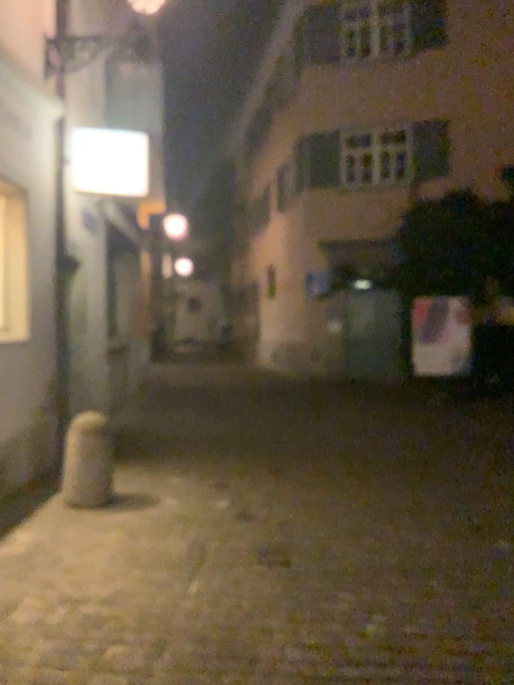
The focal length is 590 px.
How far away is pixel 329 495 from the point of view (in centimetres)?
499

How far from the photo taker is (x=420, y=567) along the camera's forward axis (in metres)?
3.62

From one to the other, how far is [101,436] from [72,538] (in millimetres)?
932

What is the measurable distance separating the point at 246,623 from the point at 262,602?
236mm

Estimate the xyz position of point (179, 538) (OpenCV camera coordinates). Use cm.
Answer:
(-51, 135, 391)

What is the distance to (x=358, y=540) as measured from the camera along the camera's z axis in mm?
4004

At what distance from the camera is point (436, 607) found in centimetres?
312

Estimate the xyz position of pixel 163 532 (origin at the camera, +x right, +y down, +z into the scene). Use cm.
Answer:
(-63, 134, 398)

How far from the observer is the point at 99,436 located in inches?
180

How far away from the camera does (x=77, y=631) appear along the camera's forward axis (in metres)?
2.74

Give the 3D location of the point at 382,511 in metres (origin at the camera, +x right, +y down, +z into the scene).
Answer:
(1.00, 1.39, 4.64)

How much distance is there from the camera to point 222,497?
4.81 metres

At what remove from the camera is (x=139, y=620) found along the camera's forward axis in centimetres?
284

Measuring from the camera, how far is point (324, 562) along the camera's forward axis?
11.9 feet
